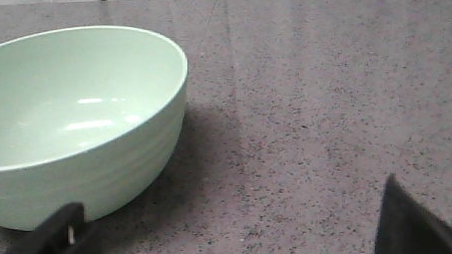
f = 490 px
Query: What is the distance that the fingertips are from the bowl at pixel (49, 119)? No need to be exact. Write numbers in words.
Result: Three hundred sixty-three millimetres
